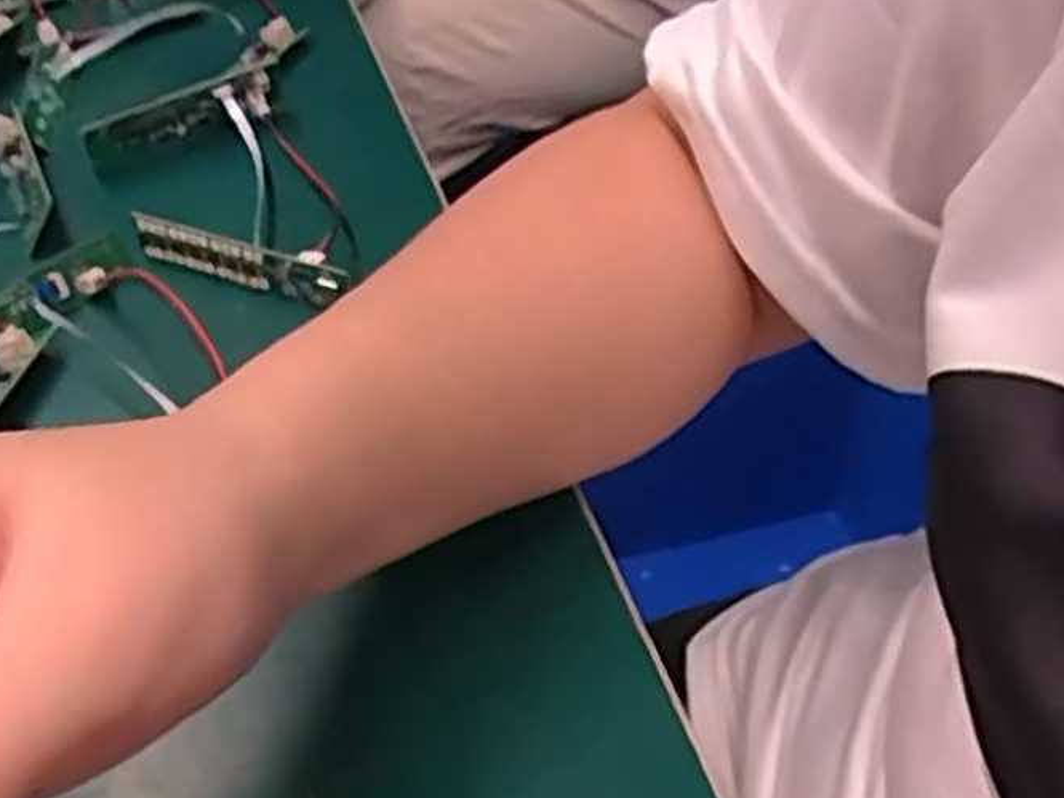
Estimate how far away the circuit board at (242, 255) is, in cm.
38.7
